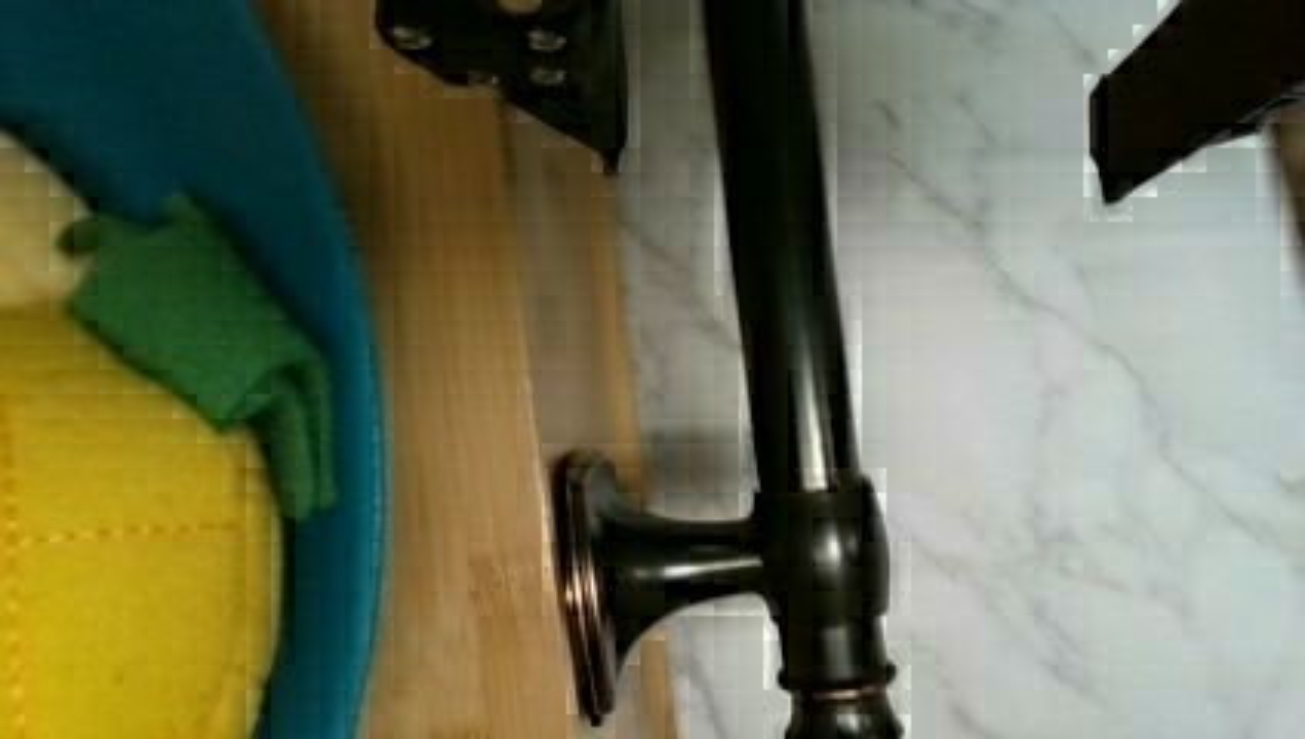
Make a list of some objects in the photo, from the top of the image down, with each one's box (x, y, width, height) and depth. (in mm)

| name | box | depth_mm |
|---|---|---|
| blue plastic bowl | [0, 0, 388, 739] | 147 |
| dark bronze faucet | [554, 0, 348, 739] | 189 |
| green cloth | [62, 194, 273, 326] | 123 |
| yellow sponge | [0, 302, 280, 437] | 104 |

